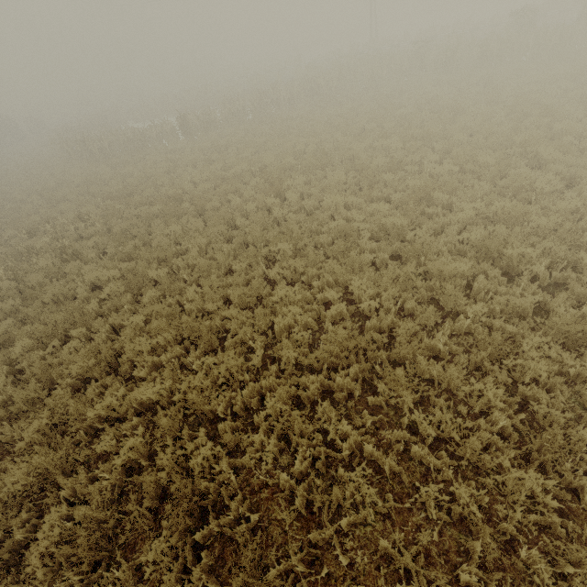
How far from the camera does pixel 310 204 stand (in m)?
10.2

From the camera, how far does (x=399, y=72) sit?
22172mm

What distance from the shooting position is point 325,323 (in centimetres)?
648

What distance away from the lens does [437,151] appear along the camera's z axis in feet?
38.3

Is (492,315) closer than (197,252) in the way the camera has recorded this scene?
Yes

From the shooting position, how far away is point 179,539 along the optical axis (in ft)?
13.0

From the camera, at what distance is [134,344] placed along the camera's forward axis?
20.8 feet

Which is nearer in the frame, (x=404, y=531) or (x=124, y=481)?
(x=404, y=531)

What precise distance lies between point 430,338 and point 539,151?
850cm

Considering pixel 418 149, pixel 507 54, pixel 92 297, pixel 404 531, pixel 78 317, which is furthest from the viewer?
pixel 507 54

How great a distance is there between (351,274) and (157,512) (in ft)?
18.6

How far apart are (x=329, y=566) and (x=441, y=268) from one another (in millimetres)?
5418

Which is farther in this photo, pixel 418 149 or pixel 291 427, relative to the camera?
pixel 418 149

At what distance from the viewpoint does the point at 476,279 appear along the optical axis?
631 centimetres

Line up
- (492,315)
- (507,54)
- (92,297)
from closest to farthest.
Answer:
(492,315)
(92,297)
(507,54)

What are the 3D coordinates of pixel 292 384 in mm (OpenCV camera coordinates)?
(-25, 1677, 5395)

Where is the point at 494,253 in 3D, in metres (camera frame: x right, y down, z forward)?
(4.39, -0.87, 6.39)

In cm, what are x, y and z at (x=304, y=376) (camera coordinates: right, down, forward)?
(19, 148, 522)

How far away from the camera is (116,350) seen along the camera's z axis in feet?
21.8

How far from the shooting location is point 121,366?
247 inches

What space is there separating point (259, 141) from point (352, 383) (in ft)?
50.9
